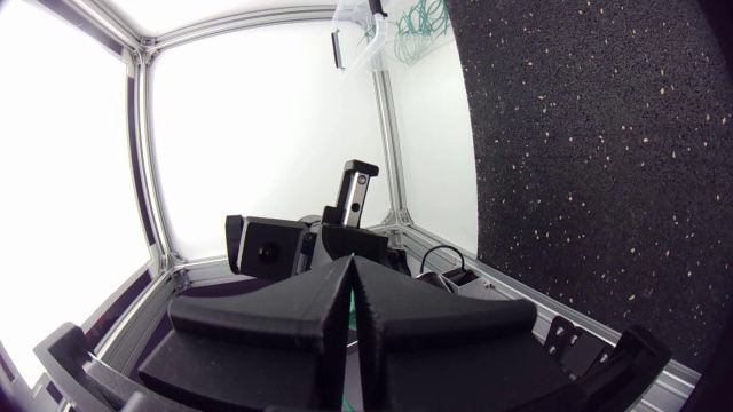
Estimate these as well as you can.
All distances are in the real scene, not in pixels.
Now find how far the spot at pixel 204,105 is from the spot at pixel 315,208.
~460 mm.
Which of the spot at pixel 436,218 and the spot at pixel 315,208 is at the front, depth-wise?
The spot at pixel 436,218.
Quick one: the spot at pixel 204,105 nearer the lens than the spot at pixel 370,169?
No.
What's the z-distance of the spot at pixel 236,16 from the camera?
~591 mm.
